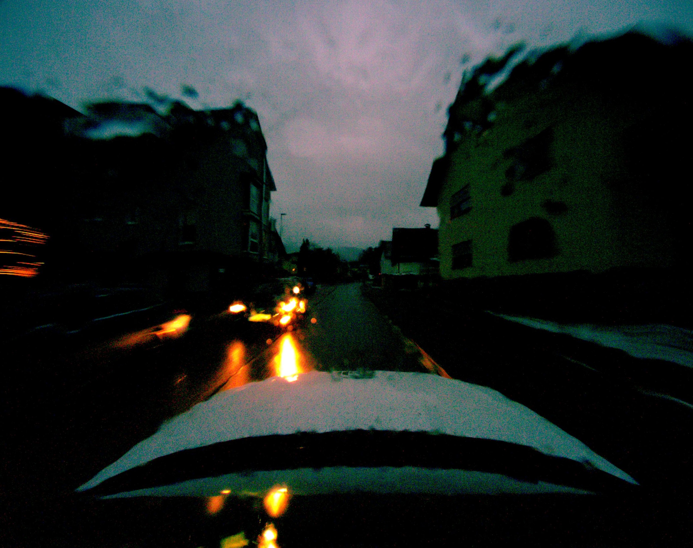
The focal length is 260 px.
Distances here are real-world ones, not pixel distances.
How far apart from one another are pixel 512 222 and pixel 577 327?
6193mm

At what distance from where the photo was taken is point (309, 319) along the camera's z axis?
29.0ft

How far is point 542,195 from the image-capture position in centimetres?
877

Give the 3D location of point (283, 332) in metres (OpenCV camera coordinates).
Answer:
(-1.84, 1.59, 7.00)

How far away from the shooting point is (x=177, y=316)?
496 cm

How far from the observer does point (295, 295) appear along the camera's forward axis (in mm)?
8109

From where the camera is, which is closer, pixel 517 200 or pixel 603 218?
pixel 603 218

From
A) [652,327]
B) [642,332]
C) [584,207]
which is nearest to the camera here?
[642,332]

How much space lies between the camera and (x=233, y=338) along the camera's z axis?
6.47 metres

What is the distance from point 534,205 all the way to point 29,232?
13.8 m

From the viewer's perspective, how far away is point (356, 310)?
36.1ft

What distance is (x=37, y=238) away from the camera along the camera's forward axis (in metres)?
5.51

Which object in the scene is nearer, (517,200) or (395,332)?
(395,332)

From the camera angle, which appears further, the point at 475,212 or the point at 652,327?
the point at 475,212

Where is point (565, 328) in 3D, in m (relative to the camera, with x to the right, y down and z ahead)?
(3.77, 0.96, 4.56)

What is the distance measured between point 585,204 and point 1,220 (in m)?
13.6

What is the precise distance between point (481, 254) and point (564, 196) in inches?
175

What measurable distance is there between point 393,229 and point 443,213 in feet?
86.9

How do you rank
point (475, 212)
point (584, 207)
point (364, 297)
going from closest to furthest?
point (584, 207) → point (475, 212) → point (364, 297)

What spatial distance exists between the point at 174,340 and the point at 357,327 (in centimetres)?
438

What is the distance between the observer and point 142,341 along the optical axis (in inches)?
159

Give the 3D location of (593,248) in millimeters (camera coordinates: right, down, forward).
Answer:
(6647, -660, 7130)

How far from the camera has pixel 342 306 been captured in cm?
1228
